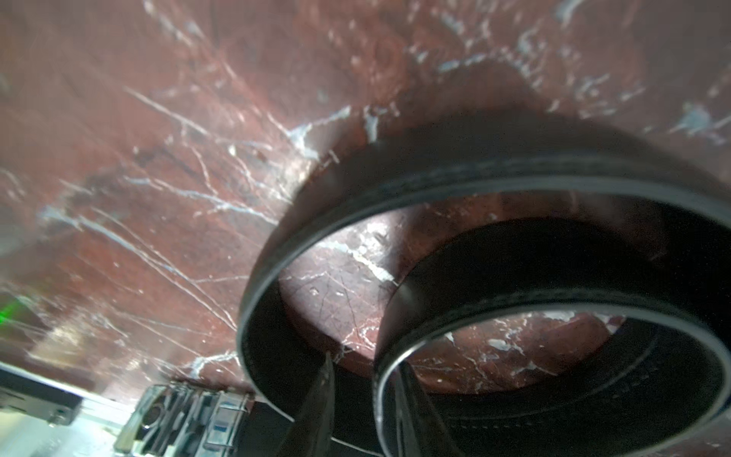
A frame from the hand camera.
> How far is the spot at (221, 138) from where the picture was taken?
I'd say 0.080 metres.
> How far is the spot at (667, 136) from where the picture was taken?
I'd say 0.067 metres.
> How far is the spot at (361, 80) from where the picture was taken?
I'd say 0.067 metres.
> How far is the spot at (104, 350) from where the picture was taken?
I'd say 0.181 metres.
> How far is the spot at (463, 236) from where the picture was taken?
I'd say 0.091 metres.
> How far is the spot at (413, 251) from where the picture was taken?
I'd say 0.099 metres.
